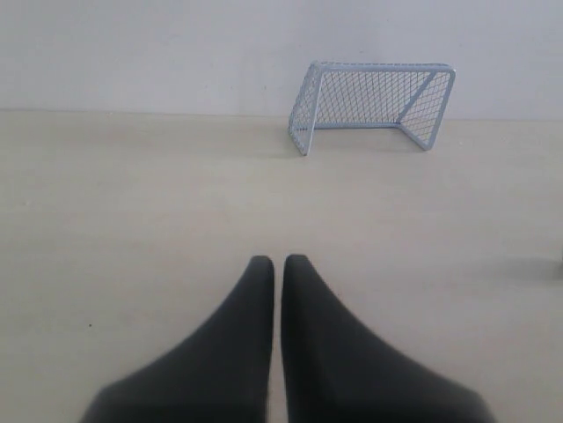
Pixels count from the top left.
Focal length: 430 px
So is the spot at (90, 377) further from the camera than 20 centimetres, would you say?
Yes
